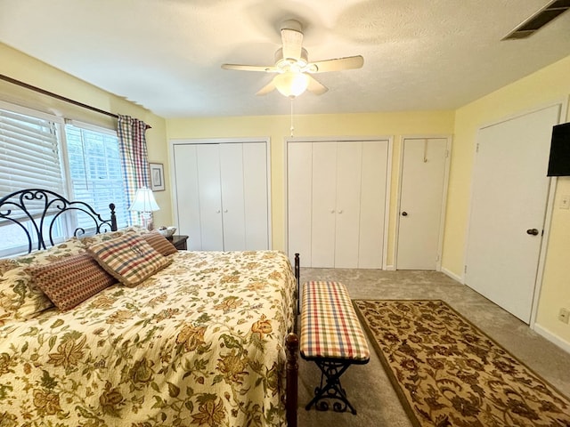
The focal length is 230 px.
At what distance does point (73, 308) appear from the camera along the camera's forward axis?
4.56ft

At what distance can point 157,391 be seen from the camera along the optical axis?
1102mm

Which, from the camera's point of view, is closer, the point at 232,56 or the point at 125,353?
the point at 125,353

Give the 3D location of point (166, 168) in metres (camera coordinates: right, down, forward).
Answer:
(-1.91, -0.72, 3.74)

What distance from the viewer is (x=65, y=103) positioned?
2148 mm

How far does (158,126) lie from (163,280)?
271 centimetres

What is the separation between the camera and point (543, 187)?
2.14 metres

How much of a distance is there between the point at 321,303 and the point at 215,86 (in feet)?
7.73

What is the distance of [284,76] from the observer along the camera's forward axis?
61.2 inches

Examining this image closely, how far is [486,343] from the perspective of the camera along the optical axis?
79.8 inches

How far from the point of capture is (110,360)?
3.67ft

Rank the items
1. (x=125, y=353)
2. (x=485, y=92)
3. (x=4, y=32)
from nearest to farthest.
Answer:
1. (x=125, y=353)
2. (x=4, y=32)
3. (x=485, y=92)

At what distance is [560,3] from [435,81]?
3.53 feet

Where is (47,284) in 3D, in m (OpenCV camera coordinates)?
(-1.39, 0.41, 1.37)

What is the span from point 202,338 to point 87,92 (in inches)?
108

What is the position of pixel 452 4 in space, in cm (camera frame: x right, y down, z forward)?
(97, -121, 135)

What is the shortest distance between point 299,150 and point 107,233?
2658 millimetres

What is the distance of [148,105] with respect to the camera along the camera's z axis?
3.04 meters

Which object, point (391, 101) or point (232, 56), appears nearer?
point (232, 56)

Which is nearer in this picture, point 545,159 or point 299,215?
point 545,159

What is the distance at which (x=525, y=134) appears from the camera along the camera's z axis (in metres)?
2.31

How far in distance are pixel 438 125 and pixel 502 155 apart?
41.4 inches

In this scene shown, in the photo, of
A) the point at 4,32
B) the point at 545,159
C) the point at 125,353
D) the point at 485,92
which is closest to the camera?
the point at 125,353
